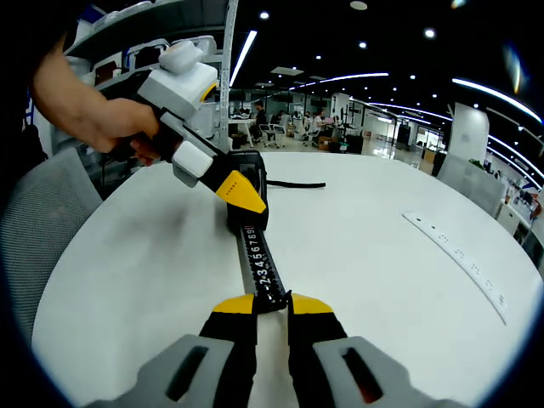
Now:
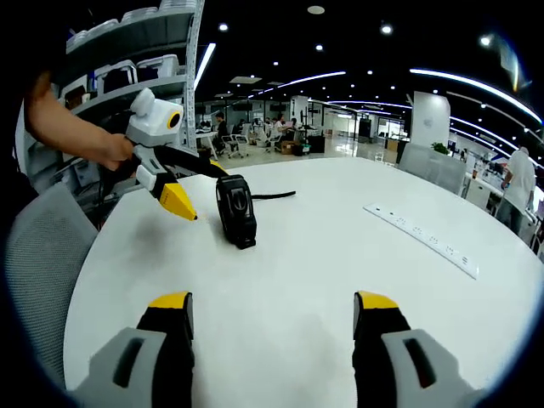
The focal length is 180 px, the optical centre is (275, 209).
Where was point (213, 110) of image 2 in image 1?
[253, 98]
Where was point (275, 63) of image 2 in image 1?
[318, 57]
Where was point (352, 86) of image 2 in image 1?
[394, 89]
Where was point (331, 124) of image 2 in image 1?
[370, 126]
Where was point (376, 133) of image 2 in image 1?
[414, 142]
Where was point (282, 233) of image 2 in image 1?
[299, 229]
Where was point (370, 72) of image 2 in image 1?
[413, 77]
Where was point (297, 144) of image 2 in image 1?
[335, 141]
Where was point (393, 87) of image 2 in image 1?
[434, 96]
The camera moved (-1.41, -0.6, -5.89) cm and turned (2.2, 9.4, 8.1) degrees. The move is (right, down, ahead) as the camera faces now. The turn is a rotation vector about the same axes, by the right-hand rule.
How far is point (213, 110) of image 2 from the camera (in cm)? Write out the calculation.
Same point in image 1: (253, 98)
Lens distortion: too large to triangulate
Depth ≈ 539.7 cm
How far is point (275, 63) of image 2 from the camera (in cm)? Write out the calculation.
Same point in image 1: (318, 57)
Lens distortion: too large to triangulate
Depth ≈ 371.1 cm
